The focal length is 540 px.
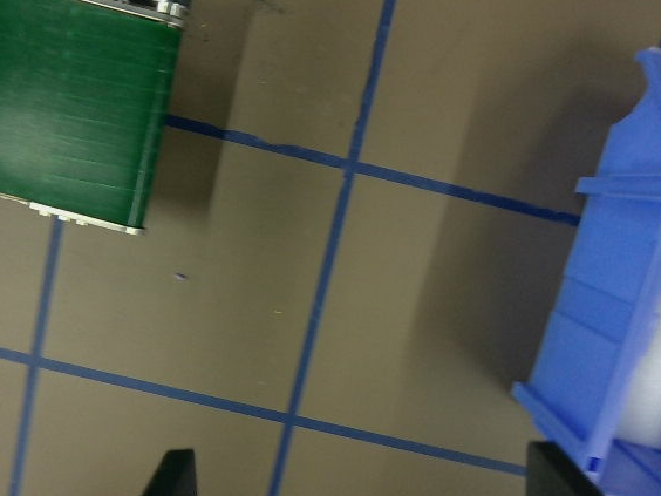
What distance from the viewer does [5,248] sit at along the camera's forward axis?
47.5 cm

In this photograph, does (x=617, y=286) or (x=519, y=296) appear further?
(x=519, y=296)

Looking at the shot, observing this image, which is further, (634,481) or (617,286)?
(634,481)

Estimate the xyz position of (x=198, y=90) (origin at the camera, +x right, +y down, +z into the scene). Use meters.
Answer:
(-0.113, -0.134, 0.463)

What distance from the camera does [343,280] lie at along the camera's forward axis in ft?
1.602

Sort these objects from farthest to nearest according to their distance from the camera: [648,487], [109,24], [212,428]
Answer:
[212,428] > [648,487] > [109,24]

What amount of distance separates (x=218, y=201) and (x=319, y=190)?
0.089 meters

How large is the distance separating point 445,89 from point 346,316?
8.51 inches

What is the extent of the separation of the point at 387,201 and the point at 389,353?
5.50 inches

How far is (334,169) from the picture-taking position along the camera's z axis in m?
0.475

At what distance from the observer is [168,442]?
1.653ft

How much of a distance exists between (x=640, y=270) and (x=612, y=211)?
0.072 m

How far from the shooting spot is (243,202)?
47.6 centimetres

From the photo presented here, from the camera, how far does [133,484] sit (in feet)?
1.668

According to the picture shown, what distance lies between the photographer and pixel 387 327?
49.5 cm

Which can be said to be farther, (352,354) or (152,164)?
(352,354)

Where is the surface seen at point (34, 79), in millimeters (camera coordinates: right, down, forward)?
(-216, -123, 391)

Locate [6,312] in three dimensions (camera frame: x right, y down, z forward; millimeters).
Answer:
(-293, 58, 483)

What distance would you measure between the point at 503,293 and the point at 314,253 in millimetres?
175

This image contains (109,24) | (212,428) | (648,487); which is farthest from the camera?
(212,428)

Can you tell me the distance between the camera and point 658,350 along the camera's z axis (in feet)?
1.635

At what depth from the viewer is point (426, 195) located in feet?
1.576

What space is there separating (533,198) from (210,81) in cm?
30.0
